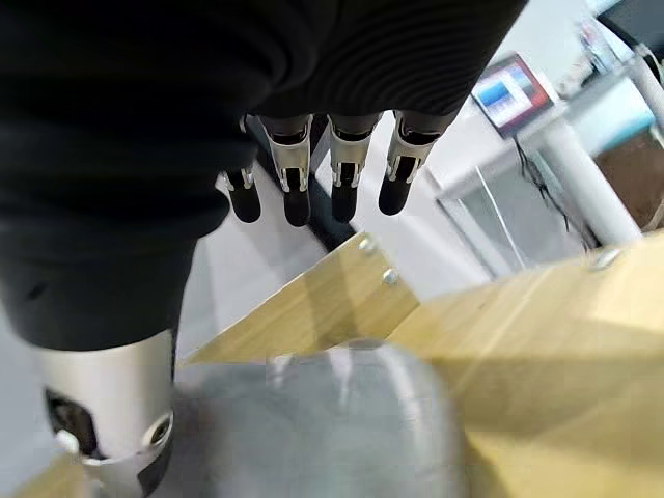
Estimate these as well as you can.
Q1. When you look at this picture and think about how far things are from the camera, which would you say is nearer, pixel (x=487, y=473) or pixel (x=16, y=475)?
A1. Pixel (x=487, y=473)

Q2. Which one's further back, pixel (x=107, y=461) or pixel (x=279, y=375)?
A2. Pixel (x=279, y=375)

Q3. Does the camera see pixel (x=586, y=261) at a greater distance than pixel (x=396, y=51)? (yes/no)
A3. Yes

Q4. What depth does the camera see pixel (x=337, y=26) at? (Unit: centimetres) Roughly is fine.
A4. 6 cm

